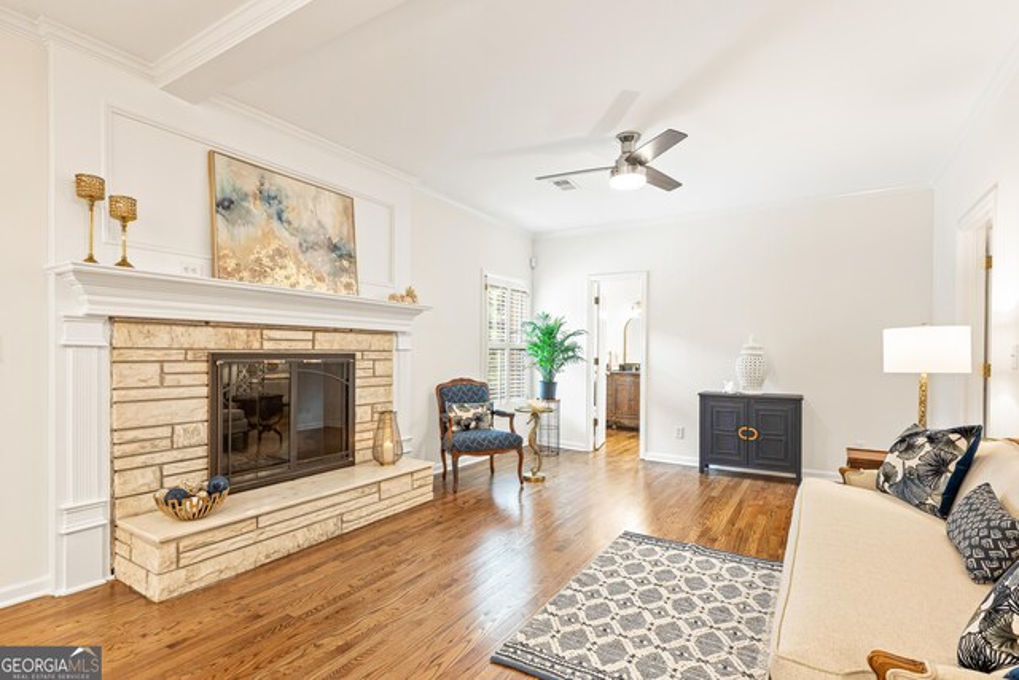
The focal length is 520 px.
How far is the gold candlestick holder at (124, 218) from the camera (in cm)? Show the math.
Edges: (122, 194), (122, 267)
Actual span ≈ 37.8 cm
Span in the image = 267 - 194 = 73 px
Depth = focal length * actual span / span in the image = 520 * 37.8 / 73 = 269.3 cm
